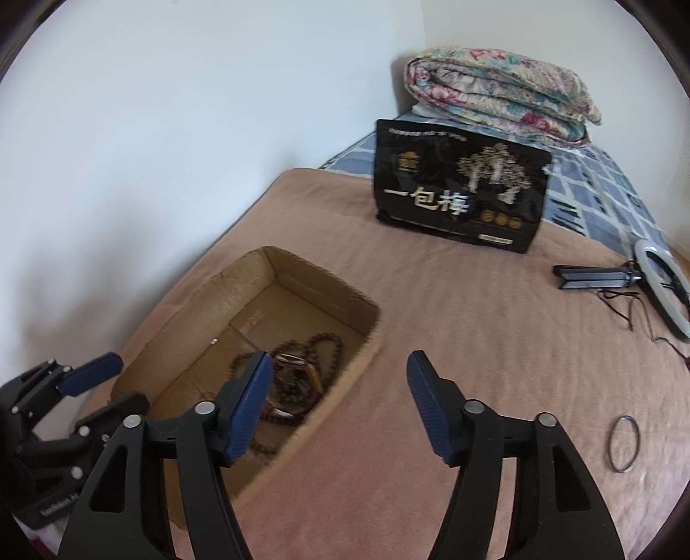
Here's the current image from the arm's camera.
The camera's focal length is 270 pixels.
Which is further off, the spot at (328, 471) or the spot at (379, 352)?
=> spot at (379, 352)
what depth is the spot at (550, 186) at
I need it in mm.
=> 440
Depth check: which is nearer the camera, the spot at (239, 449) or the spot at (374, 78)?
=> spot at (239, 449)
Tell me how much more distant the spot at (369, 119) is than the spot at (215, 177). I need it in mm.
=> 327
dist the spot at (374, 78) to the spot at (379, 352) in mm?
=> 826
